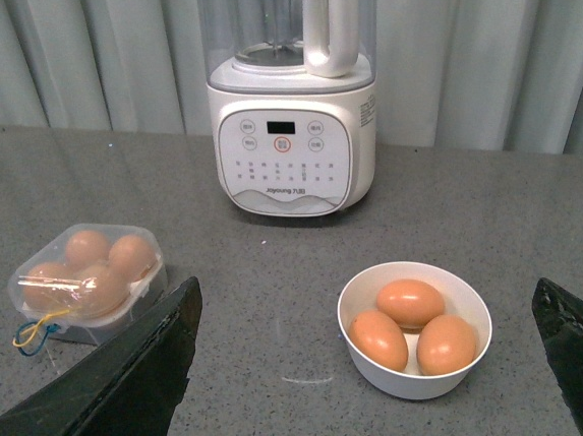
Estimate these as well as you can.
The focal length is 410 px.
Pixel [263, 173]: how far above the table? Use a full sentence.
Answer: Measured up from the table, pixel [263, 173] is at 81 mm.
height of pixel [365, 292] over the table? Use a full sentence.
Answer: Pixel [365, 292] is 35 mm above the table.
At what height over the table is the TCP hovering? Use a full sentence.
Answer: The tool tip's height over the table is 216 mm.
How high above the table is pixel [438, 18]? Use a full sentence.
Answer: Measured up from the table, pixel [438, 18] is at 210 mm.
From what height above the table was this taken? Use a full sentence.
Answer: The lens's height over the table is 286 mm.
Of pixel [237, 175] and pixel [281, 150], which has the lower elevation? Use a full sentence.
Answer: The one that's lower is pixel [237, 175].
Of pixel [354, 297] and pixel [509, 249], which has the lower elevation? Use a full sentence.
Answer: The one that's lower is pixel [509, 249].
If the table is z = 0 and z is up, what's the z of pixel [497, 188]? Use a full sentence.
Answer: Measured up from the table, pixel [497, 188] is at 0 mm.
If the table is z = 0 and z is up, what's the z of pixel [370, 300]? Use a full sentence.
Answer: Relative to the table, the height of pixel [370, 300] is 28 mm.
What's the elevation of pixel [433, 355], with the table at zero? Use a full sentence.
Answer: Relative to the table, the height of pixel [433, 355] is 34 mm.
